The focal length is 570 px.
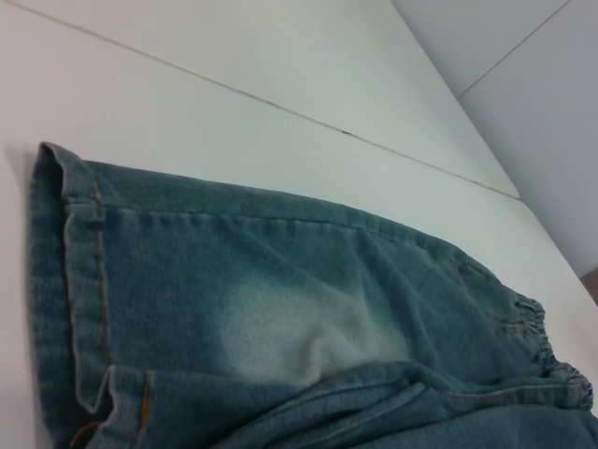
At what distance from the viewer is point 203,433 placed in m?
0.236

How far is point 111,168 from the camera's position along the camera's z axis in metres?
0.313

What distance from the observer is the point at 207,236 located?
33.3cm

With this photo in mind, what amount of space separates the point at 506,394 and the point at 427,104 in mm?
552

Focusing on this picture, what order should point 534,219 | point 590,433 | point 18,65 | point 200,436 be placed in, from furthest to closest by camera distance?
point 534,219 > point 590,433 > point 18,65 > point 200,436

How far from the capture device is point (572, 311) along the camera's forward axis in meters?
0.731

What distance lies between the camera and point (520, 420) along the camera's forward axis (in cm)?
40.5

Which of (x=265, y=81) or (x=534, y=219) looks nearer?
(x=265, y=81)

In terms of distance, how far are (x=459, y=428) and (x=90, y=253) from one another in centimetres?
23.6

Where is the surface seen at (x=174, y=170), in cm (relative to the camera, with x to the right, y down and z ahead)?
(-7.4, -3.5, 35.5)

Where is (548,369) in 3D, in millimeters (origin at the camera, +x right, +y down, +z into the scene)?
(229, 128, 515)

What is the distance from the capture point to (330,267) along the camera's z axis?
0.395 meters

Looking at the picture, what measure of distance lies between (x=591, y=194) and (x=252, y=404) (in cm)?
78.7

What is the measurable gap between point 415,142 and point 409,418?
1.507ft

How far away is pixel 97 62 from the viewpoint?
1.215 feet

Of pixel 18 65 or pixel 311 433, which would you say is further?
pixel 18 65

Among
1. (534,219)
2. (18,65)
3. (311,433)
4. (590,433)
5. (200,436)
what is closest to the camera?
(200,436)

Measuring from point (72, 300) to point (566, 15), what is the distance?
3.050 feet

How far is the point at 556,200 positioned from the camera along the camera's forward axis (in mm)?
905

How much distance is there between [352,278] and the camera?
1.307 ft

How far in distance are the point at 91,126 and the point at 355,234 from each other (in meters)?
0.209

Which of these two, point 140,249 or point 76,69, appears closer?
point 140,249

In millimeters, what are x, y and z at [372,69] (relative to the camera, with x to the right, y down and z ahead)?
(110, -218, 789)
